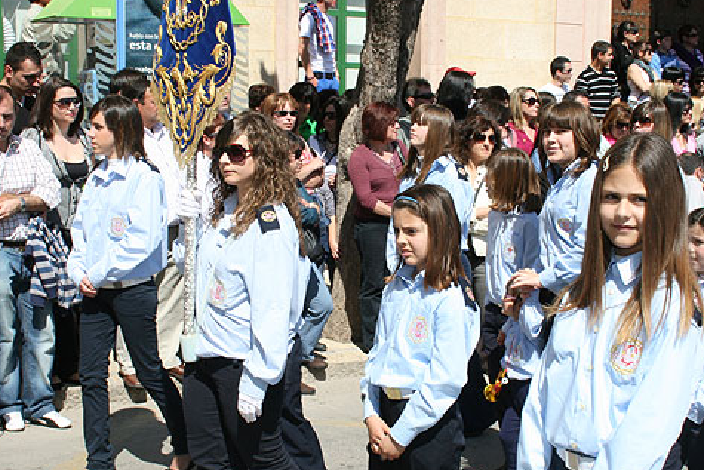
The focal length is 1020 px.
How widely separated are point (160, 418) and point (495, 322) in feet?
7.75

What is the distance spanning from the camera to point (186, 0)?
225 inches

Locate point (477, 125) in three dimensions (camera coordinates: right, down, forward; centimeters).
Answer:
(85, -74, 692)

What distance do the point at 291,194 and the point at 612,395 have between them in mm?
2056

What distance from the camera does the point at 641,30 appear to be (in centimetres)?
1633

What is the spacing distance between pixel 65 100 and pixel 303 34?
4.98 m

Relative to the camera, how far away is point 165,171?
700cm

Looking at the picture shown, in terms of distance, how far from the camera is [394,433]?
12.5 feet

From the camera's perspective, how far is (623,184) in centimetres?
293

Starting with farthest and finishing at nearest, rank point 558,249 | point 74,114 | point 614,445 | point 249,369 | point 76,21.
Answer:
point 76,21
point 74,114
point 558,249
point 249,369
point 614,445

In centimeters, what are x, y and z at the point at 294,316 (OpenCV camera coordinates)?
(-25, 36, 452)

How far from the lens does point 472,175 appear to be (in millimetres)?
6979

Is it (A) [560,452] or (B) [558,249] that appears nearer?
(A) [560,452]

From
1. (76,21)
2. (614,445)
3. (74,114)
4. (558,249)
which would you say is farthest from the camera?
(76,21)

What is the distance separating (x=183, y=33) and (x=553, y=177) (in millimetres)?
2257

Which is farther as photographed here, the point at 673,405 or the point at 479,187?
the point at 479,187

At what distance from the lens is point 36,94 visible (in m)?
7.68

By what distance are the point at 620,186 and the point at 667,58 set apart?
1310cm

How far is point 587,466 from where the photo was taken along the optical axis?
9.54ft

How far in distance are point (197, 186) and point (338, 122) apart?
8.78ft

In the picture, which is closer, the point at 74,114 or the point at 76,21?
the point at 74,114

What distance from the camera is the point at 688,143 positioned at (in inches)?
389

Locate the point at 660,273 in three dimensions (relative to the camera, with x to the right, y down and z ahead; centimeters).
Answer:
(87, 11, 287)
